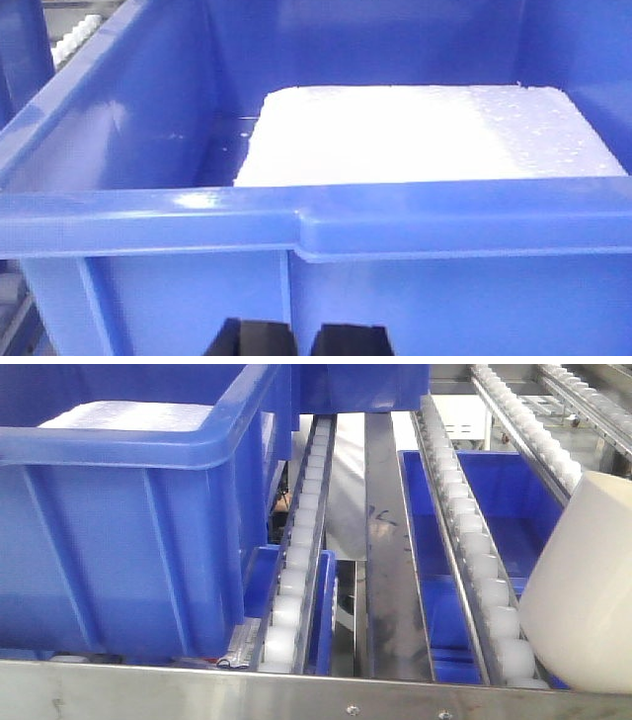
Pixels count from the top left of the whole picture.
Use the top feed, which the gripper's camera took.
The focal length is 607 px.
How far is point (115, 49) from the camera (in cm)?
32.6
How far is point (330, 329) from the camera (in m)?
0.11
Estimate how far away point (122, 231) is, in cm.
18.3
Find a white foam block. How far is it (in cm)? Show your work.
Position in the image: (424, 136)
Edges: (250, 137), (591, 127)
Span in the image = √((591 − 250)² + (137 − 127)²) = 341 px
True span ≈ 24.5 cm
Distance from the camera = focal length × true span / span in the image = 607 × 24.5 / 341 = 43.6 cm
